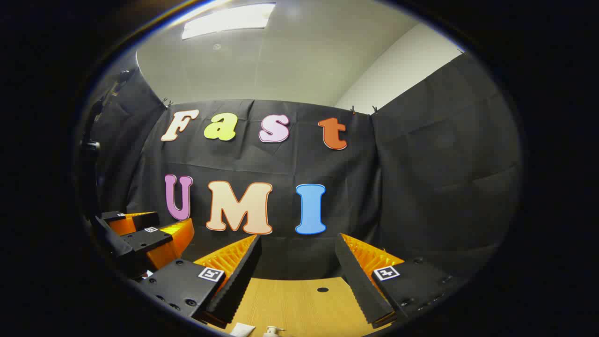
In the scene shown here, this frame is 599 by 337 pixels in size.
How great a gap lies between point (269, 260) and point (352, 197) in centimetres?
66.9

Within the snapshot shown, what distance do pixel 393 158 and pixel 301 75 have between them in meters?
2.56

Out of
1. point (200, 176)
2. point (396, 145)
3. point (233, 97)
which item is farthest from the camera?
point (233, 97)

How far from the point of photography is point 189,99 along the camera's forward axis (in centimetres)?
242.9

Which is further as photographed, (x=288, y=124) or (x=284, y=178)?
(x=288, y=124)

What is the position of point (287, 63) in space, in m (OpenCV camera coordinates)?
(-0.235, -2.242, 2.046)

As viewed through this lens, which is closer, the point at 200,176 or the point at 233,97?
the point at 200,176

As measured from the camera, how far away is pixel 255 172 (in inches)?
34.38

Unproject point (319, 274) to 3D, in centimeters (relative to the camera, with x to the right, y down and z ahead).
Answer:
(11.5, 68.5, 69.1)

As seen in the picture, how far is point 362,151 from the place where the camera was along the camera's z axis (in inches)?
42.24

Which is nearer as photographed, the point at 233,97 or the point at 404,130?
the point at 404,130

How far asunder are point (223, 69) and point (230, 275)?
325.6 cm

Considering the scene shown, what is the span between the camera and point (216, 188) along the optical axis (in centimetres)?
78.2

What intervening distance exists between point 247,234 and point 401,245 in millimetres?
903

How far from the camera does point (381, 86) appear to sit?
5.159 feet

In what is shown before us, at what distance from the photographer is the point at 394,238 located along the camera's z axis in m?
0.72

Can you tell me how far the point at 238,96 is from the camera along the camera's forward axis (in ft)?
9.02

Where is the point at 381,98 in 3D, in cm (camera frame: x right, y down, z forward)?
(108.3, -112.0, 154.8)

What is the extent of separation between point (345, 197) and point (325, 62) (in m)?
2.72

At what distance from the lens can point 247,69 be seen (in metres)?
2.04

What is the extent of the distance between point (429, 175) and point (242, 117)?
4.422 ft

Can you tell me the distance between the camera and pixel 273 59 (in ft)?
6.26

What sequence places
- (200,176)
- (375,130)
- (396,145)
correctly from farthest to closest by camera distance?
(375,130), (396,145), (200,176)
